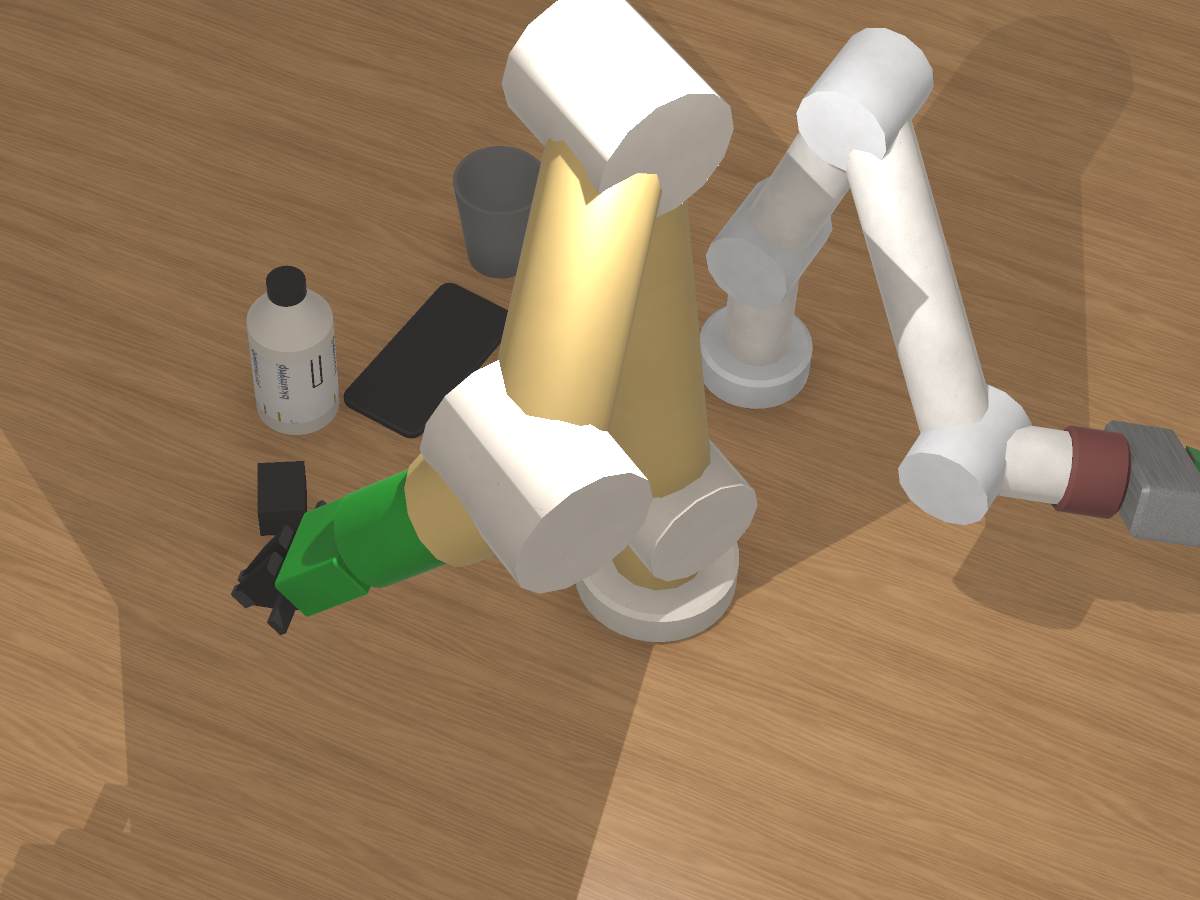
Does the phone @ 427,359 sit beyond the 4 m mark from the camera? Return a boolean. false
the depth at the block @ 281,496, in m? 1.86 m
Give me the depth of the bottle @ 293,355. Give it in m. 1.86 m
